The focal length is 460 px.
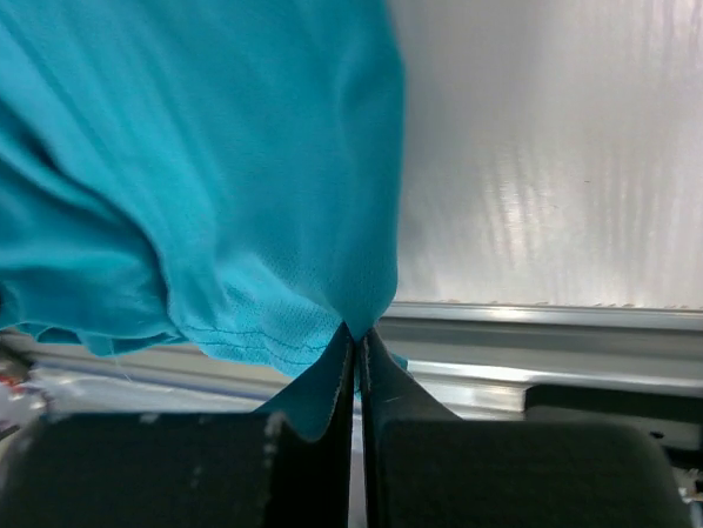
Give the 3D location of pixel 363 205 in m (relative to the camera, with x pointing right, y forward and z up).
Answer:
(0.003, 0.138, 0.018)

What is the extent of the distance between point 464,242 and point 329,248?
0.046 meters

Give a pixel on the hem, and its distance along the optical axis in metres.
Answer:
(260, 347), 0.195 metres

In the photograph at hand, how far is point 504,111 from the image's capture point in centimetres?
11.4

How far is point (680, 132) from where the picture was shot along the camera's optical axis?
105 mm

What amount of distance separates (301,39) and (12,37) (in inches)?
3.72

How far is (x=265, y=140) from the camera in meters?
0.139

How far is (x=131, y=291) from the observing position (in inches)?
8.02

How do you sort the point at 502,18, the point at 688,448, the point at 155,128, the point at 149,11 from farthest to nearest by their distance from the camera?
the point at 688,448 → the point at 155,128 → the point at 149,11 → the point at 502,18

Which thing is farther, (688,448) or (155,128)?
(688,448)

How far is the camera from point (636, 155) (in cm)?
11.3

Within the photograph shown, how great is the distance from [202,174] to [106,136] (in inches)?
1.46

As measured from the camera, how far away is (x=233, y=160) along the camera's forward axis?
0.148m

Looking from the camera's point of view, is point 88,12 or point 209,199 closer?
point 88,12

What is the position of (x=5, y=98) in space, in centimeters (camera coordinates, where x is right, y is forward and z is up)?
(-12.1, 16.1, 5.8)

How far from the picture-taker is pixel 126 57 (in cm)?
13.2

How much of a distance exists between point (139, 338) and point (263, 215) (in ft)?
0.322

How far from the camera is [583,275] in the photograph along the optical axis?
15.0 centimetres
